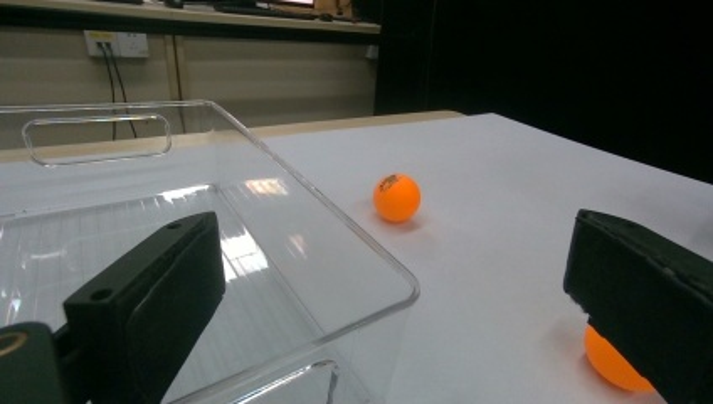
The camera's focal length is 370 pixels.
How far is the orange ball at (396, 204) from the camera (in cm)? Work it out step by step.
Actual span ≈ 3.8 cm
Edge pixels: (396, 174), (396, 221)
Span in the image = 221 - 174 = 47 px
Distance = focal length * actual span / span in the image = 370 * 3.8 / 47 = 29.9 cm
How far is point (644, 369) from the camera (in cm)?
6.9
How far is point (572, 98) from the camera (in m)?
0.93
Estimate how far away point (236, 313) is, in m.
0.20
